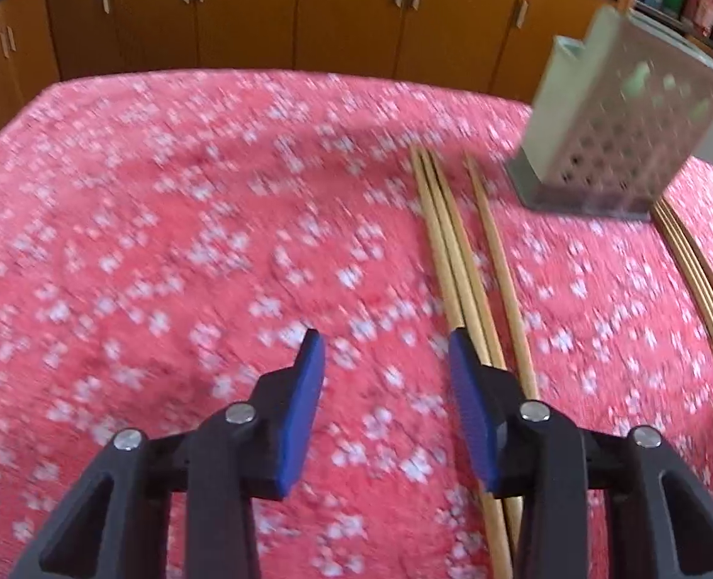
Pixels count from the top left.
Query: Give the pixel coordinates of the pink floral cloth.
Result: x=138, y=238
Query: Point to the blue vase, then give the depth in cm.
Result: I can't tell, because I don't see any blue vase.
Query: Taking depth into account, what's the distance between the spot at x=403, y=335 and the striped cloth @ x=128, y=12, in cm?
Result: I can't tell, because I don't see any striped cloth.
